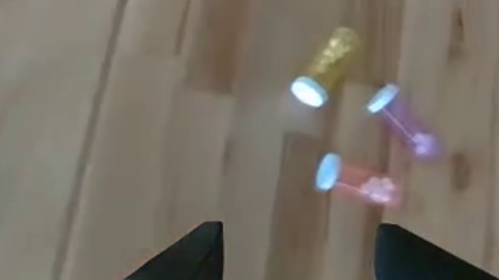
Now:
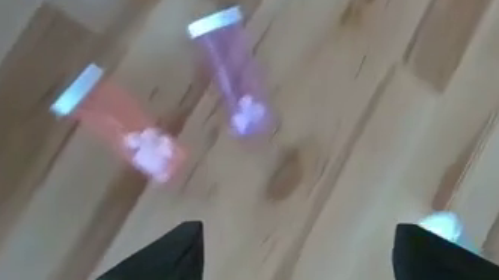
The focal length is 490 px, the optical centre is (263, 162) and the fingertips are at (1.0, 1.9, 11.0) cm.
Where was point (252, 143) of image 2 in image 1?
[432, 160]
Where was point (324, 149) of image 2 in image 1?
[478, 144]
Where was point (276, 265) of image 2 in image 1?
[483, 237]
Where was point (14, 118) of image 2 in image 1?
[296, 205]
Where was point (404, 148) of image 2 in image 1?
out of view
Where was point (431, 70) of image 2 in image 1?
out of view
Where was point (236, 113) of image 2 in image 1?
[417, 145]
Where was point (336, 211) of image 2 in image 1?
out of view
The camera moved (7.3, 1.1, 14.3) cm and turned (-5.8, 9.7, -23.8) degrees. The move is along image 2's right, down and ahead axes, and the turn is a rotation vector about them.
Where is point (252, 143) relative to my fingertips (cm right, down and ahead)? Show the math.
Match in image 1: (432, 160)
Lens distortion: small
Corrected for the turn = (432, 160) rotated by (5.8, -9.7, 23.8) degrees = (343, 162)
Parallax in x = 343 - 252 = 91 px
Pixels from centre = 343 - 263 = 80 px
Depth = (focal length * move right - pixels from centre * move ahead) / parallax = (490 * 7.3 - 80 * 14.3) / 91 = (3577 - 1144) / 91 = 2433 / 91 = 26.7 cm
Right of the camera = (x - centre x) * depth / focal length = (252 - 263) * 26.7 / 490 = -0.6 cm
Down from the camera = (y - centre y) * depth / focal length = (143 - 162) * 26.7 / 490 = -1.0 cm
Offset = (right, down, depth) - fingertips = (-0.6, -1.0, 26.7) - (1.0, 1.9, 11.0) = (-1.6, -2.9, 15.7) cm
Would the fingertips close on that exact spot? no
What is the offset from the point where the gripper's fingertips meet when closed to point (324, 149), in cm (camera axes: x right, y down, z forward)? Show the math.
Match in image 1: (478, 144)
Lens distortion: small
Corrected for the turn = (478, 144) rotated by (5.8, -9.7, 23.8) degrees = (387, 165)
Parallax in x = 387 - 324 = 63 px
Pixels from centre = 387 - 263 = 124 px
Depth = (focal length * move right - pixels from centre * move ahead) / parallax = (490 * 7.3 - 124 * 14.3) / 63 = (3577 - 1773.2) / 63 = 1803.8 / 63 = 28.6 cm
Right of the camera = (x - centre x) * depth / focal length = (324 - 263) * 28.6 / 490 = 3.6 cm
Down from the camera = (y - centre y) * depth / focal length = (149 - 162) * 28.6 / 490 = -0.8 cm
Offset = (right, down, depth) - fingertips = (3.6, -0.8, 28.6) - (1.0, 1.9, 11.0) = (2.6, -2.7, 17.6) cm
Would the fingertips close on that exact spot? no
